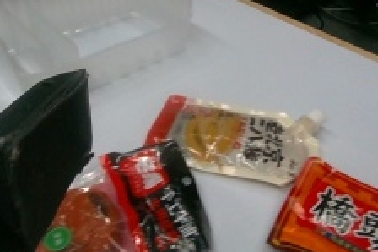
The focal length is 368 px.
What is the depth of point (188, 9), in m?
0.473
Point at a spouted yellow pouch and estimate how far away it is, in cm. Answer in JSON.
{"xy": [238, 139], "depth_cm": 34.1}
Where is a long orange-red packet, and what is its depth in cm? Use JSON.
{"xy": [360, 227], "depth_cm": 27.7}
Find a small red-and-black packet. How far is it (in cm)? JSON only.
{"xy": [151, 208], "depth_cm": 28.1}
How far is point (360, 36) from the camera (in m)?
1.900
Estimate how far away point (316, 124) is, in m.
0.361
